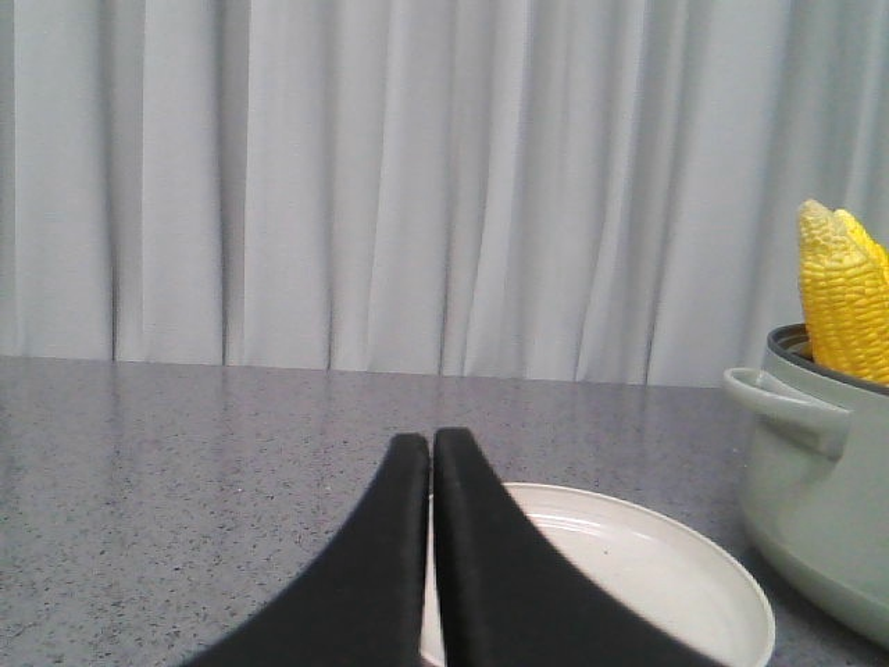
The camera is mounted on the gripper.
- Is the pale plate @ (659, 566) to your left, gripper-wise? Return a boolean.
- False
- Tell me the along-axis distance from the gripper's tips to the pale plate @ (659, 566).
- 0.20 m forward.
